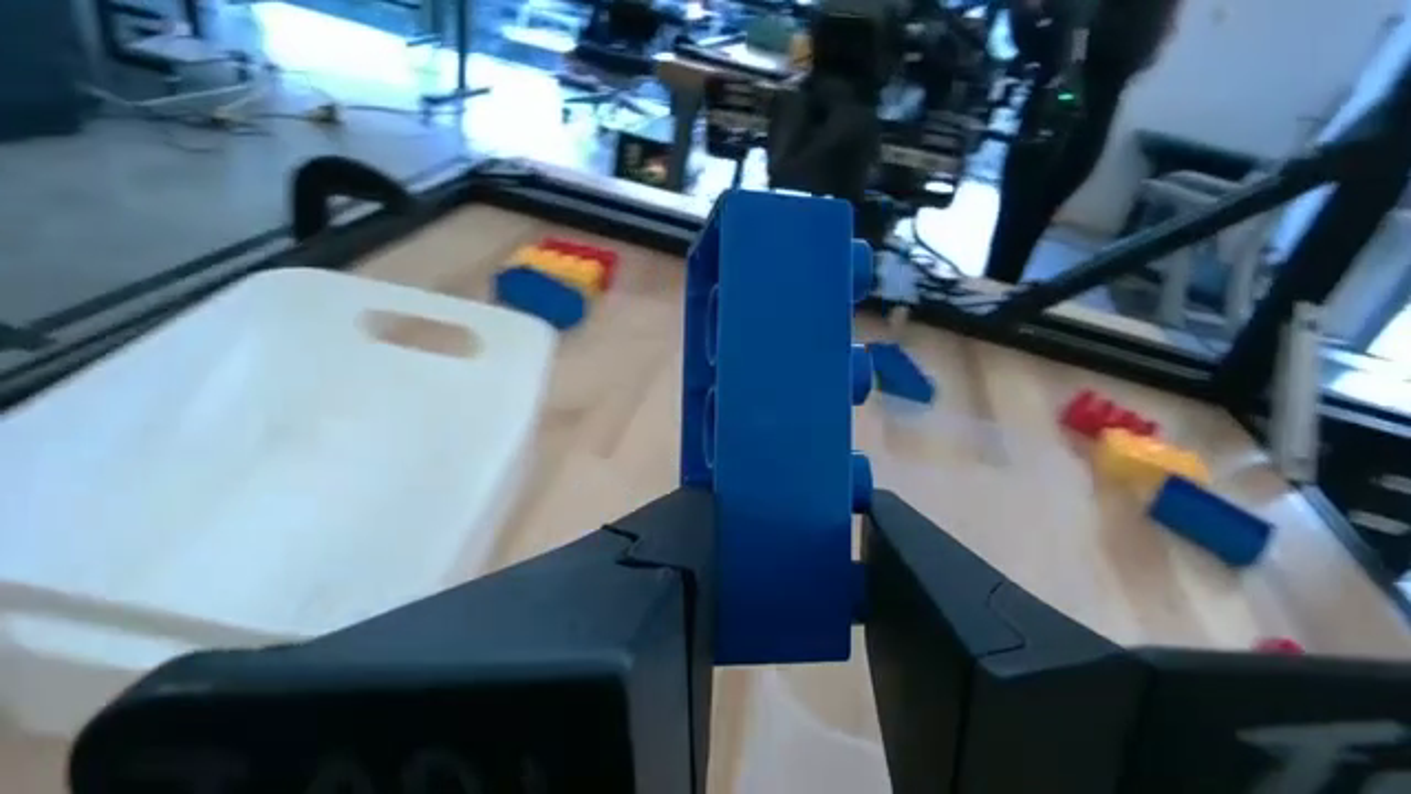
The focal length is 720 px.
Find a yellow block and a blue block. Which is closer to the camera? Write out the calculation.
Yellow block: pixel (1134, 459), depth ≈ 49.6 cm
Blue block: pixel (772, 373), depth ≈ 10.1 cm
Depths: 10.1 < 49.6
Answer: blue block
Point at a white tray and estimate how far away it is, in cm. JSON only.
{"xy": [261, 475], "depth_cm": 32.8}
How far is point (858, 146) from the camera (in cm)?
44.2
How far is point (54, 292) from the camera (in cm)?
185.1
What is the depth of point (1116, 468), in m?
0.503
